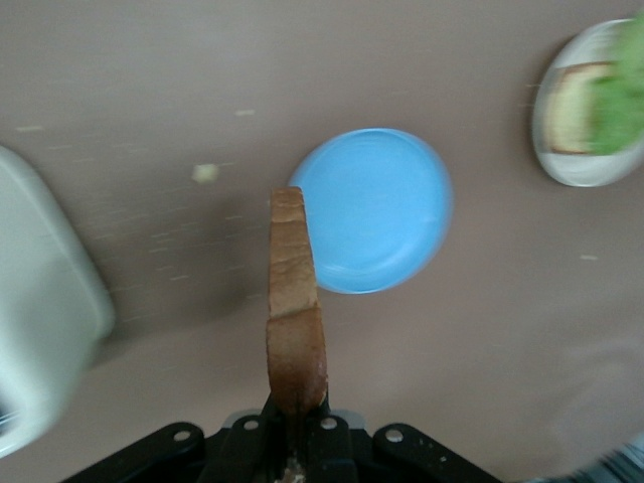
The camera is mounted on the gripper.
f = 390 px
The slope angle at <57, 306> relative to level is 89°.
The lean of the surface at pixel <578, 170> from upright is 77°.
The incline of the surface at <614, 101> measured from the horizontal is 12°.
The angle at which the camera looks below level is 65°.
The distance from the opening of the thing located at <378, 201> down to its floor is 15 millimetres.
